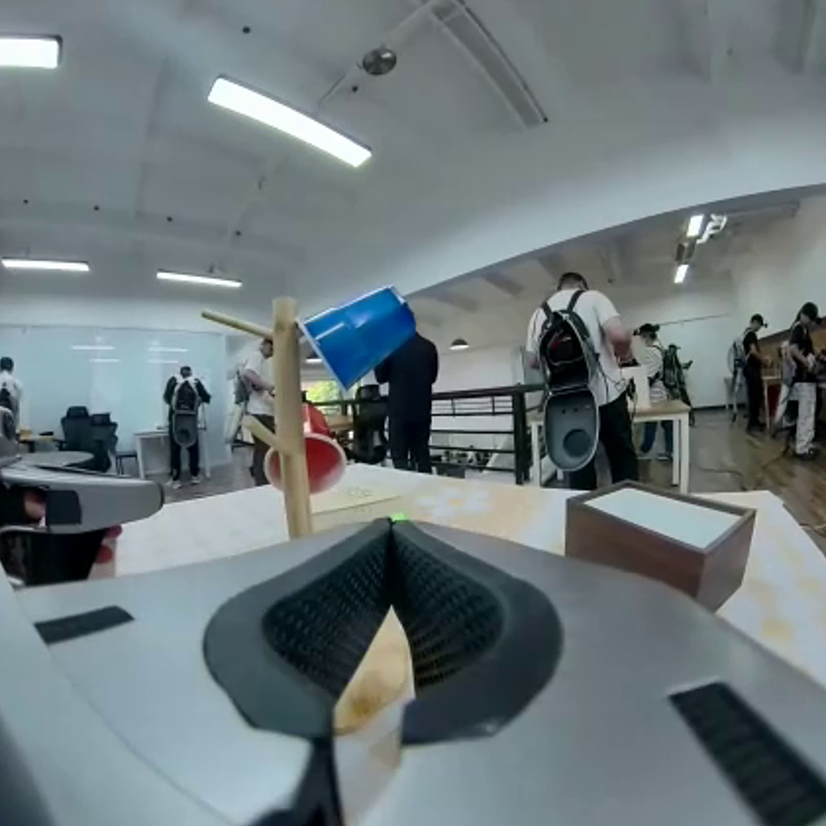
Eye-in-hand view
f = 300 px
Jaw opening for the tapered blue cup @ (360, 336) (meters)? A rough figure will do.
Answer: about 0.05 meters
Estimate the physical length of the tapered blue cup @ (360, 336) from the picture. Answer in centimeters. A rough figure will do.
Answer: about 8 centimeters
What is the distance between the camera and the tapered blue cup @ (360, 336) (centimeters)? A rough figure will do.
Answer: about 22 centimeters
